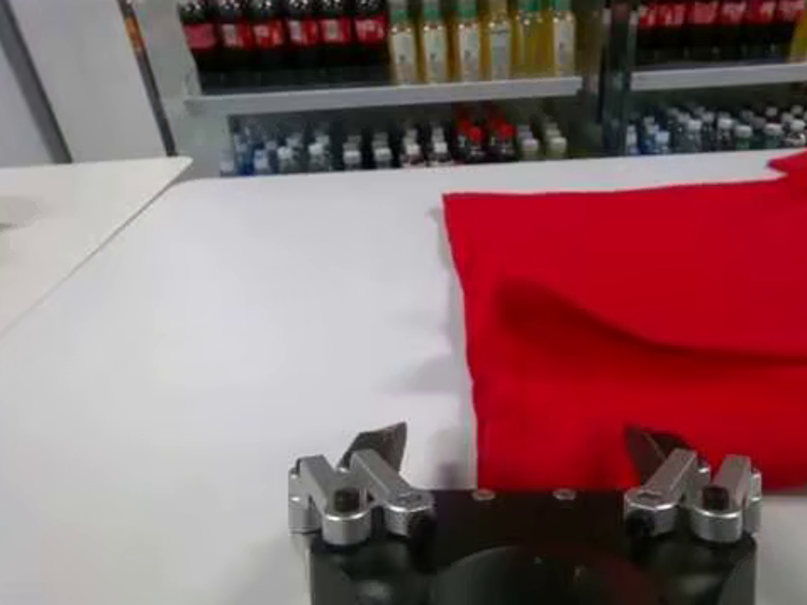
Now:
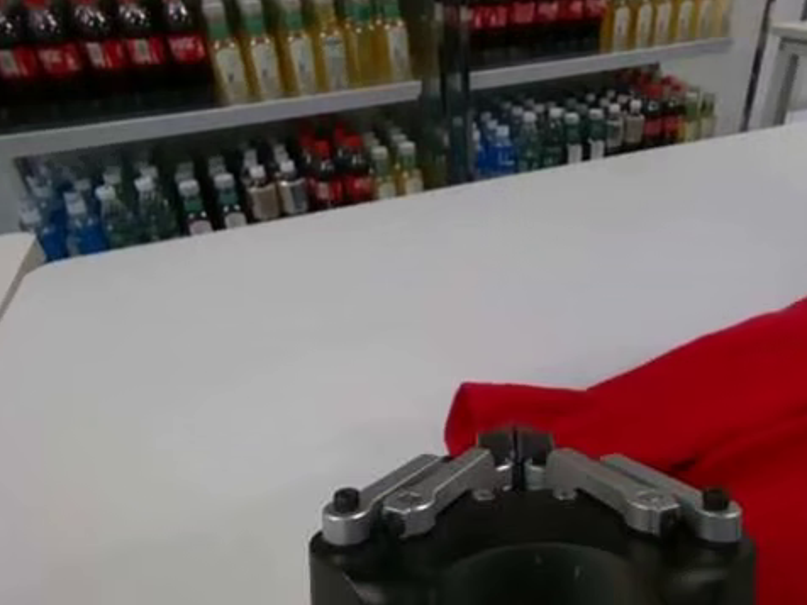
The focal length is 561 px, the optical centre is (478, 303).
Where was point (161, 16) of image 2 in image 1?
[353, 0]
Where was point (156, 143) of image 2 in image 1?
[336, 115]
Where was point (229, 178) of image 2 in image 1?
[387, 153]
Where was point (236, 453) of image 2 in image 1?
[255, 342]
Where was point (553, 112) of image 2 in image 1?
[723, 123]
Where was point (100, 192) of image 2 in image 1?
[281, 152]
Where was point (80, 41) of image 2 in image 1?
[286, 19]
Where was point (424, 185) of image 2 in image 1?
hidden
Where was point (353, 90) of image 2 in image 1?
[513, 80]
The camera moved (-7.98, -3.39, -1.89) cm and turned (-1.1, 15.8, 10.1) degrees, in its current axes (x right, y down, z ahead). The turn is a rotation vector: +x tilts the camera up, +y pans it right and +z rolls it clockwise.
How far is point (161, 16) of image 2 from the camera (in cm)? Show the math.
In image 1: (353, 0)
Lens distortion: small
With the camera's turn undone = (353, 0) rotated by (1.1, -15.8, -10.1) degrees = (111, -8)
Parallax in x = 111 - 161 = -50 px
Pixels from centre = 111 - 478 = -367 px
Depth = (focal length * move right - pixels from centre * move ahead) / parallax = (561 * (-7.98) - (-367) * (-1.89)) / (-50) = (-4476.78 - 693.63) / (-50) = -5170.41 / (-50) = 103.4 cm
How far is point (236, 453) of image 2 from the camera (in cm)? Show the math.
In image 1: (255, 342)
Lens distortion: small
With the camera's turn undone = (255, 342) rotated by (1.1, -15.8, -10.1) degrees = (62, 397)
Parallax in x = 62 - 236 = -174 px
Pixels from centre = 62 - 478 = -416 px
Depth = (focal length * move right - pixels from centre * move ahead) / parallax = (561 * (-7.98) - (-416) * (-1.89)) / (-174) = (-4476.78 - 786.24) / (-174) = -5263.02 / (-174) = 30.2 cm
